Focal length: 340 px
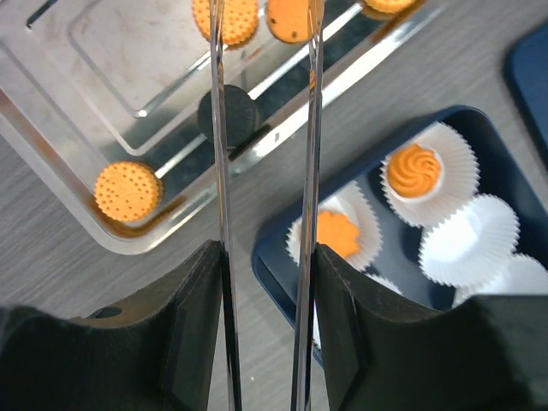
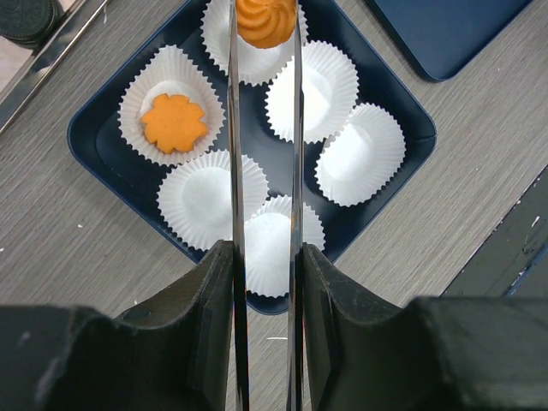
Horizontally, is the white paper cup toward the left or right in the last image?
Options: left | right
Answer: left
